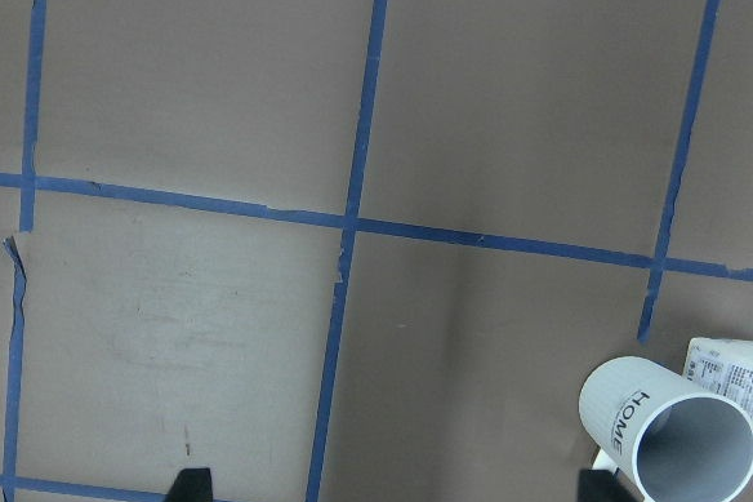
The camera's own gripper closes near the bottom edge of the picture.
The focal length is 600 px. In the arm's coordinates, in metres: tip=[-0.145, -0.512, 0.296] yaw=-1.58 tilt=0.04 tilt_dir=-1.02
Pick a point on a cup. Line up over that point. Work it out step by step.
Cup: pixel (680, 438)
Spot straight below the gripper: (350, 308)
Error right in the image ~ 0.247 m
Error up in the image ~ -0.102 m
Image right, in the arm's axes = (cos(yaw), sin(yaw)) = (cos(-1.58), sin(-1.58)) = (-0.009, -1.000)
Image up, in the arm's axes = (-sin(yaw), cos(yaw)) = (1.000, -0.009)
Move = error right * image right + error up * image up = 0.247 * (-0.009, -1.000) + (-0.102) * (1.000, -0.009) = (-0.104, -0.246) m
Goal = tip + move = (-0.145, -0.512) + (-0.104, -0.246) = (-0.249, -0.758) m
Distance to move = sqrt((-0.104)**2 + (-0.246)**2) = 0.267 m
Lined up already (within 0.02 m)? 0.267 >= 0.02, so no
